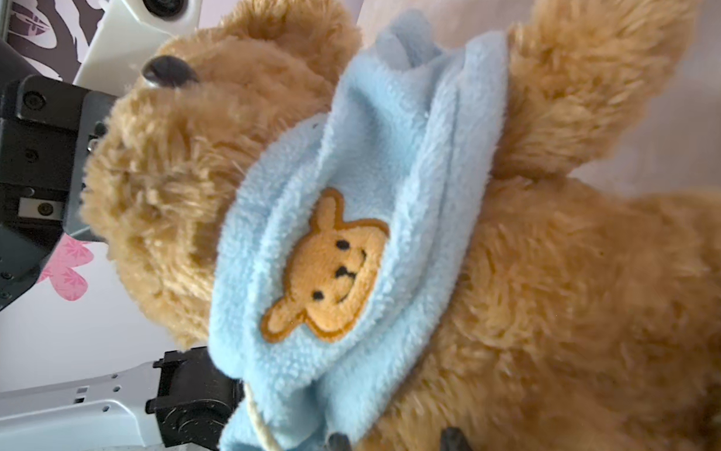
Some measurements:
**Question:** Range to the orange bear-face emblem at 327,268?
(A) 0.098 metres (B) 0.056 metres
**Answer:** A

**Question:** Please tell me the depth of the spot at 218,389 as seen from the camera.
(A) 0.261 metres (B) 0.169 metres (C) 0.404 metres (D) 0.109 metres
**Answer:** C

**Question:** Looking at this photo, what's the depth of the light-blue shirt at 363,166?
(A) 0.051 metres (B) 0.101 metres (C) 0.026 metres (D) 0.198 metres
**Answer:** B

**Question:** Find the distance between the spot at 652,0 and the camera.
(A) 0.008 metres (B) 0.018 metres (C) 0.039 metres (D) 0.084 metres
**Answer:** D

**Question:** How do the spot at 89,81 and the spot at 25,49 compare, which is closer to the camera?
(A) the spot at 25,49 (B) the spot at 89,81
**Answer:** B

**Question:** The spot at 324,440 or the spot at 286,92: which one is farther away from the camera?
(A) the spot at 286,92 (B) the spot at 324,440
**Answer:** A

